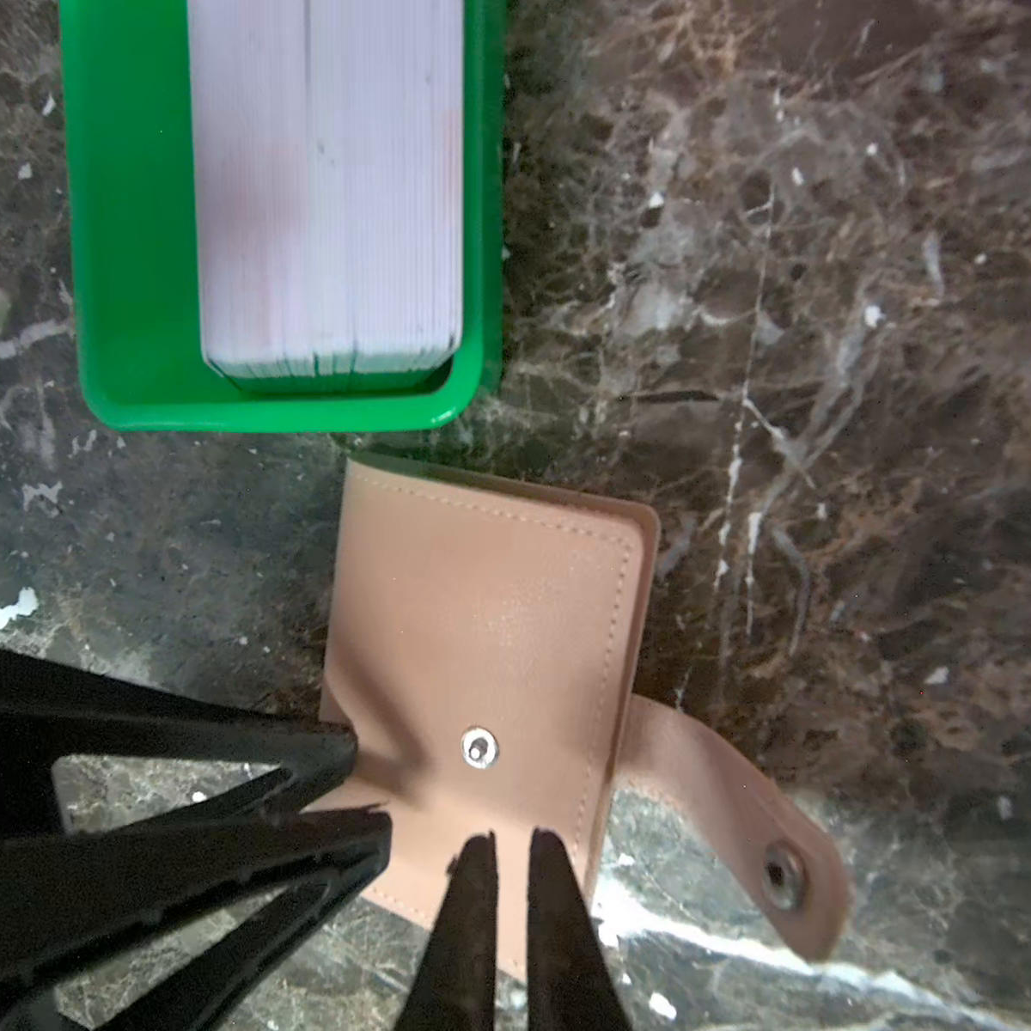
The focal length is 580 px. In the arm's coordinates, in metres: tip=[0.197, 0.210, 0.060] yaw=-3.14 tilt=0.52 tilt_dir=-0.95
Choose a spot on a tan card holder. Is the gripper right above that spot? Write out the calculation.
Tan card holder: at (492, 577)
Spot straight below the gripper: (550, 783)
Offset right in the image ≈ -0.012 m
Offset up in the image ≈ 0.040 m
Image right, in the arm's axes = (cos(yaw), sin(yaw)) = (cos(-3.14), sin(-3.14)) = (-1.000, -0.002)
Image up, in the arm's axes = (-sin(yaw), cos(yaw)) = (0.002, -1.000)
Move = offset right × image right + offset up × image up = -0.012 × (-1.000, -0.002) + 0.040 × (0.002, -1.000) = (0.012, -0.040) m
Target = tip + move = (0.197, 0.210) + (0.012, -0.040) = (0.209, 0.170) m
Distance to move = √(0.012² + (-0.040)²) = 0.042 m
Lined up (within 0.02 m)? 0.042 ≥ 0.02, so no
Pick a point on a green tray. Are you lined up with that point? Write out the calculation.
Green tray: at (149, 381)
Spot straight below the gripper: (550, 783)
Offset right in the image ≈ -0.089 m
Offset up in the image ≈ 0.080 m
Image right, in the arm's axes = (cos(yaw), sin(yaw)) = (cos(-3.14), sin(-3.14)) = (-1.000, -0.002)
Image up, in the arm's axes = (-sin(yaw), cos(yaw)) = (0.002, -1.000)
Move = offset right × image right + offset up × image up = -0.089 × (-1.000, -0.002) + 0.080 × (0.002, -1.000) = (0.089, -0.080) m
Target = tip + move = (0.197, 0.210) + (0.089, -0.080) = (0.286, 0.130) m
Distance to move = √(0.089² + (-0.080)²) = 0.120 m
Lined up (within 0.02 m)? 0.120 ≥ 0.02, so no
